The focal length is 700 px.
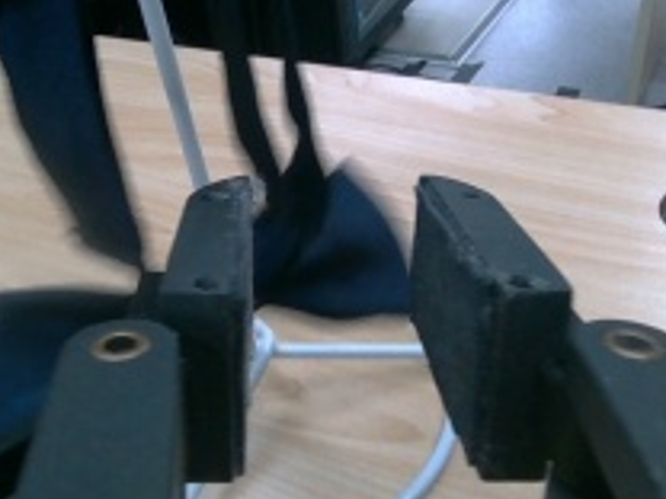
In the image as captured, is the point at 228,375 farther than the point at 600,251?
No

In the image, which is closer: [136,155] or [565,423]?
[565,423]

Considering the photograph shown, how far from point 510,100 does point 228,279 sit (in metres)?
0.380

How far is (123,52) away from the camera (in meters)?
0.544

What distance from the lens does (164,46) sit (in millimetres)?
185

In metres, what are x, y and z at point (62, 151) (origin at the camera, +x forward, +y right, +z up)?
(0.113, -0.045, 0.016)

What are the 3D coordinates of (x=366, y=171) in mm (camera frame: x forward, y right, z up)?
(388, 18, 44)

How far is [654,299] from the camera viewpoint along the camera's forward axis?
0.981 ft

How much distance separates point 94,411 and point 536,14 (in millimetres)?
2018

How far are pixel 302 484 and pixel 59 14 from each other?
0.197 metres

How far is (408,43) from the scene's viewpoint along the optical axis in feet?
6.096

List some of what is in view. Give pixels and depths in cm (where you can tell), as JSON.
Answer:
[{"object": "white prong", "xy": [155, 11], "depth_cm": 17.8}, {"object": "hanging bow tie", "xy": [49, 91]}]

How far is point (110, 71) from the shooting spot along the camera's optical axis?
52.0cm

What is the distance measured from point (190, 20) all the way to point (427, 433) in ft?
4.292

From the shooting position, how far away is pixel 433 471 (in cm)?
24.9

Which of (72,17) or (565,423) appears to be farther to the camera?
(72,17)

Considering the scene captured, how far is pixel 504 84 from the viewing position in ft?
5.379

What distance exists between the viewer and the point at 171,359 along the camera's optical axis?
6.7 centimetres
